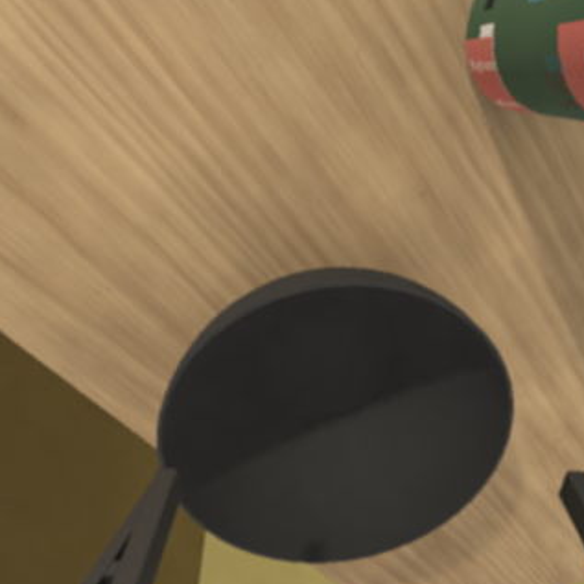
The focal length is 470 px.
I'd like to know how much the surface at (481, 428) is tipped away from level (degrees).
77°
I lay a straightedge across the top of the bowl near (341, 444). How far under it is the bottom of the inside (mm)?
55 mm
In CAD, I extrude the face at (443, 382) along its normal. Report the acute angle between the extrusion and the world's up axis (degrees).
55°
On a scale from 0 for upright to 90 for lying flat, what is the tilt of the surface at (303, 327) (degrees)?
90°
